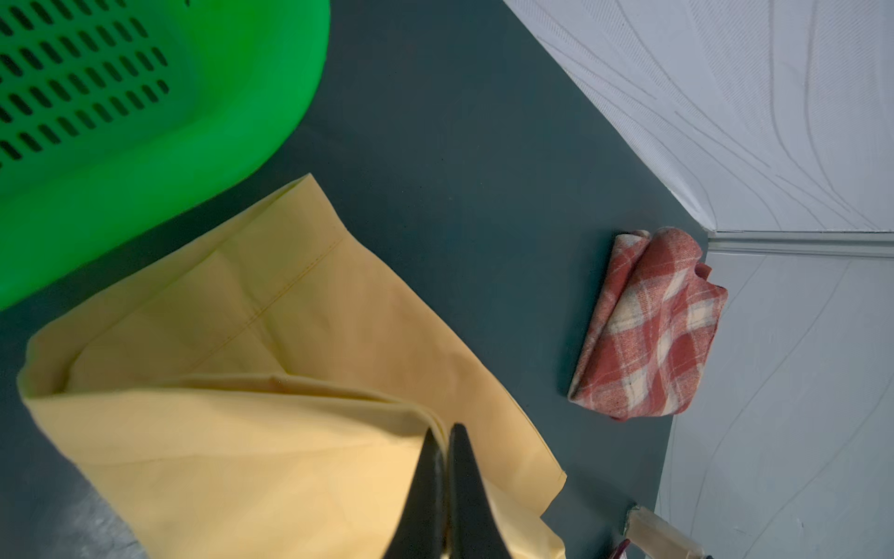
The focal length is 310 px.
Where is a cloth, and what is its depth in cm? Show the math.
Location: (659, 305)
Opposite edges: (624, 419), (682, 231)
Size in the image = sqrt((682 - 624)**2 + (419 - 231)**2) = 197 px
Real size ~ 21.1 cm
Distance from the camera = focal length * real size / size in the image = 310 * 21.1 / 197 = 33.2 cm
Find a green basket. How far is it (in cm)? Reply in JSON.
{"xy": [153, 96], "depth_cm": 15.0}
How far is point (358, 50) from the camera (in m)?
0.203
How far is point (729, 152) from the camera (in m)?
0.369
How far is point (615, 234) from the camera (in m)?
0.386
